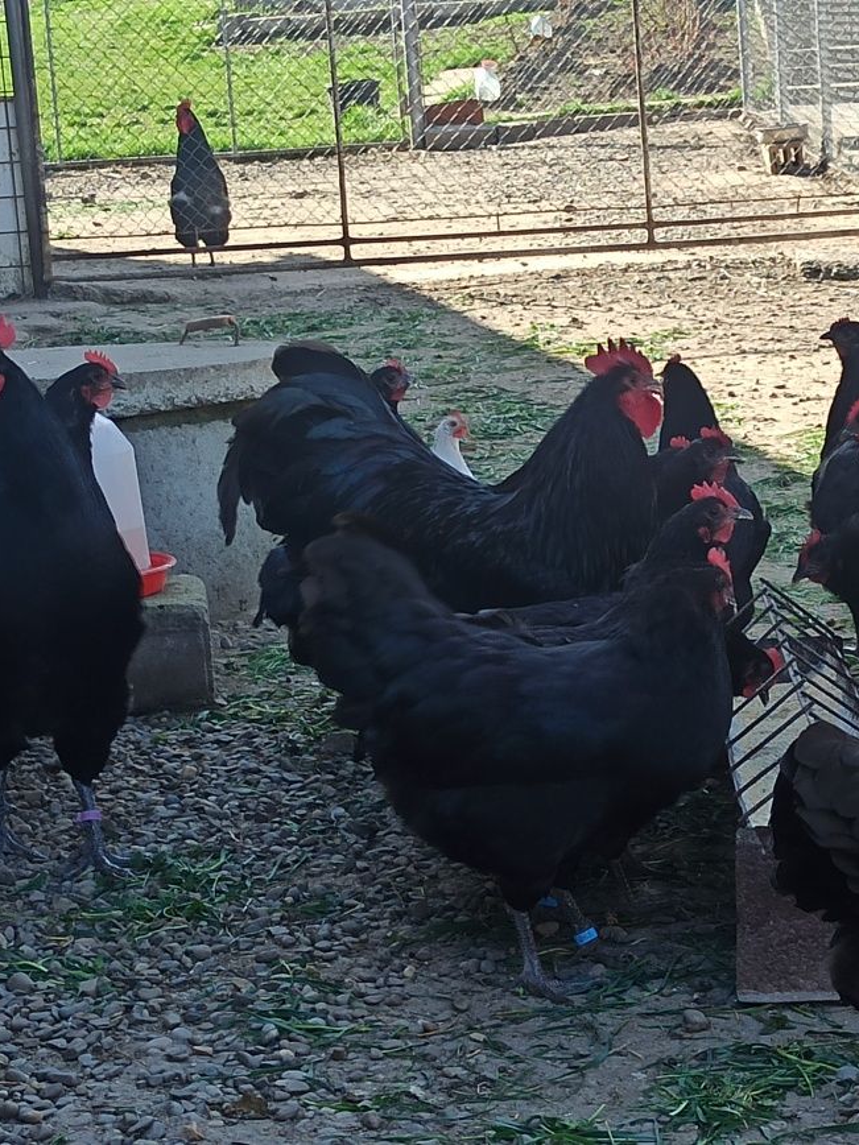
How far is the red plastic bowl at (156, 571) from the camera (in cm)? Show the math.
Endpoints: (165, 552), (145, 598)
Real span ≈ 17.5 cm
Span in pixels = sqrt((165 - 145)^2 + (598 - 552)^2) = 50 px
Focal length ≈ 1740 px
Depth = focal length * real span / span in pixels = 1740 * 17.5 / 50 = 609.0 cm
